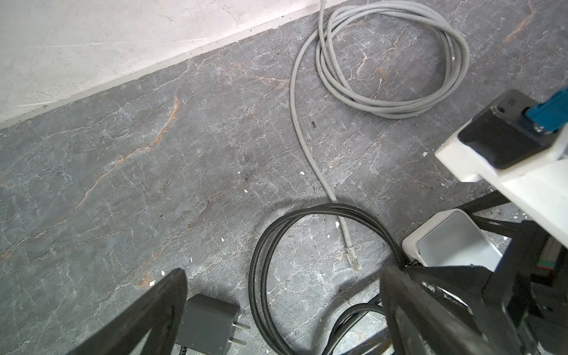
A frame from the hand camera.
direction to move the plug at 353,256 to reach the black power adapter at 209,322, left or right: left
best vertical move in the frame to get away from the black power adapter at 209,322: up
The answer for where the plug at 353,256 is vertically in the image relative to the black power adapter at 209,322 is up.
